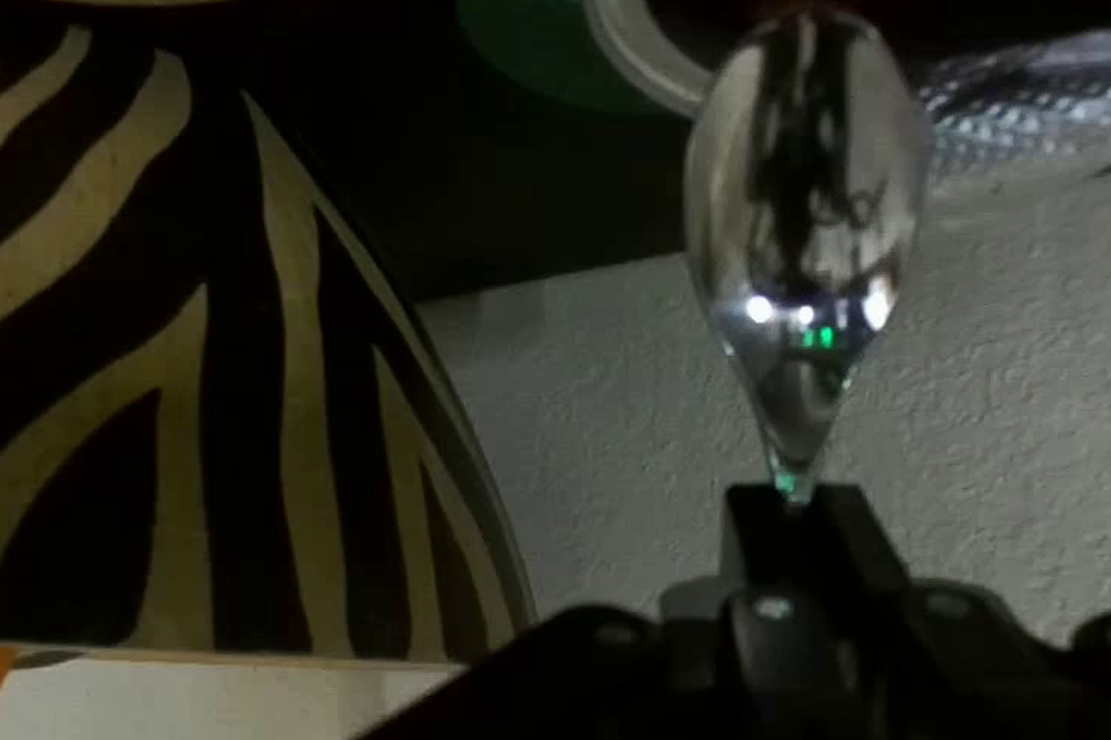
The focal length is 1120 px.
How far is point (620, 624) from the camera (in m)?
0.120
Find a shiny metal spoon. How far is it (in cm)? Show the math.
Location: (808, 141)
Edges: (686, 220), (900, 282)
Size in the image = √((900 - 686)² + (282 - 220)²) = 223 px
Actual size ≈ 3.2 cm
Distance from the camera = focal length · actual size / size in the image = 1120 · 3.2 / 223 = 16.1 cm
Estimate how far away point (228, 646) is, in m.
0.196
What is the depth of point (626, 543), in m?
0.399
